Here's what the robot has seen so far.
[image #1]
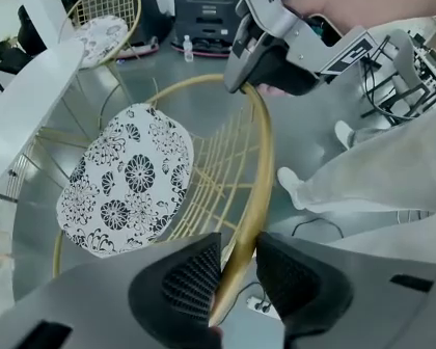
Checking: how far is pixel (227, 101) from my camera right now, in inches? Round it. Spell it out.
forty-one inches
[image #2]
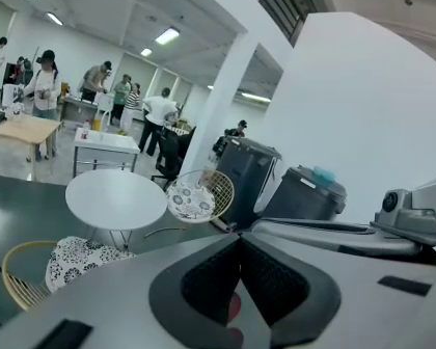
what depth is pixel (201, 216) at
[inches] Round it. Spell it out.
fifty-two inches
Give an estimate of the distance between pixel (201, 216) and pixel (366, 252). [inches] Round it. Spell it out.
fifty-two inches
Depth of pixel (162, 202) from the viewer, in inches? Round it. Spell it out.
thirty-seven inches
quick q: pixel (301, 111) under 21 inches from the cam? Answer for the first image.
no
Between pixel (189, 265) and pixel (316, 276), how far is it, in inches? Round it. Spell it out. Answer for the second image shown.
two inches
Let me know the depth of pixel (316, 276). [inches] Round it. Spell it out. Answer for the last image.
two inches
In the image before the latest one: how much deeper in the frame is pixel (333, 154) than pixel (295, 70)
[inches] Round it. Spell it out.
thirty-one inches
